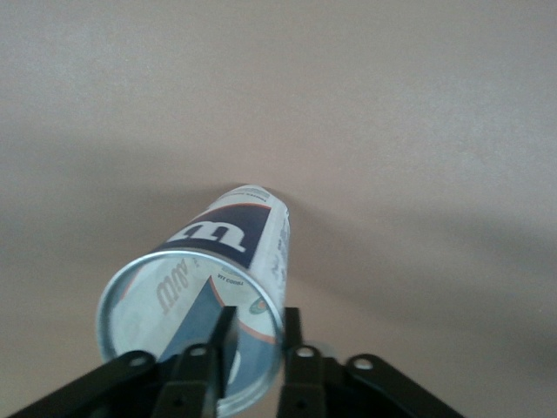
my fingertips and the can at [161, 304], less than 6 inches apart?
yes

